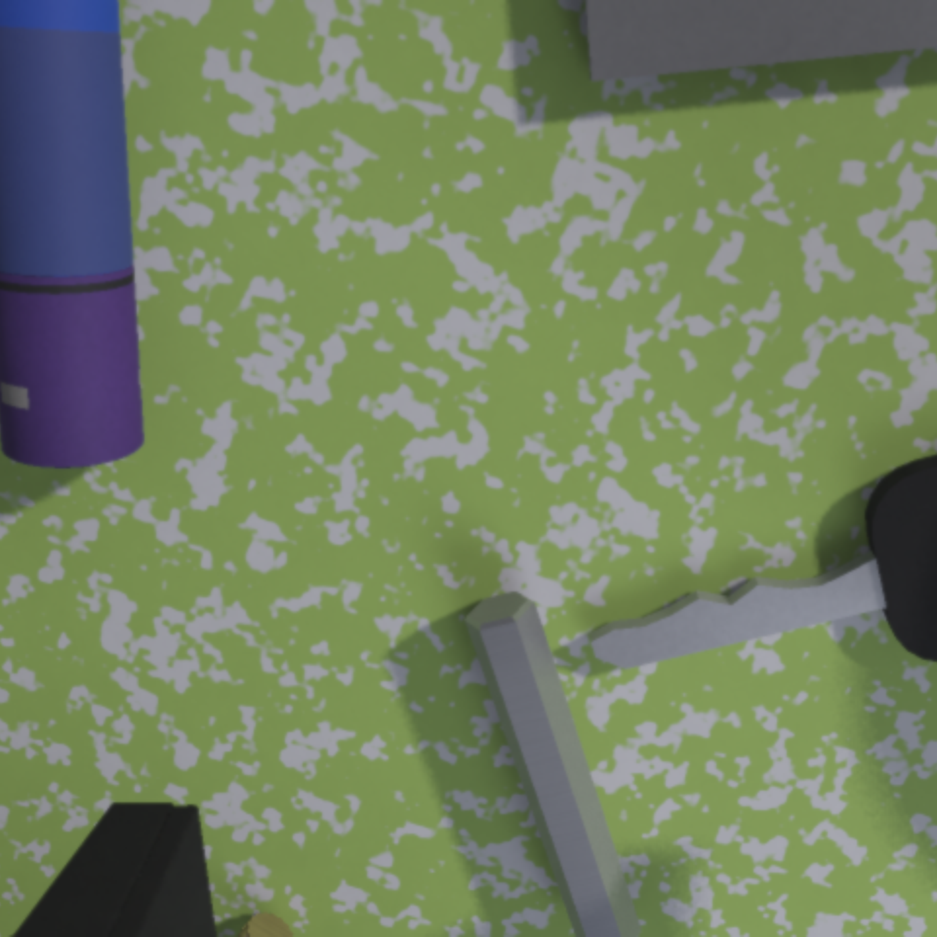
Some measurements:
Are my fingertips within 60 millimeters of the battery at (53, 225)? (yes/no)
no
Where is the key at (926, 565) vertically relative to where my hand is pointing, in the wrist camera image (mm)? Reply in plain English.
The key at (926, 565) is 22 millimeters up.
What's the distance to the key at (926, 565) from the camera position (mm)? Reply in plain English.
The camera is 128 millimeters from the key at (926, 565).
How much up or down, in end-effector terms, separates the jaws' aim from point (157, 582) (mm)? Reply in plain English.
Around 17 millimeters up, I think.
Sideways distance, fingertips to the key at (926, 565) (mm)? Reply in plain English.
31 millimeters right, roughly.
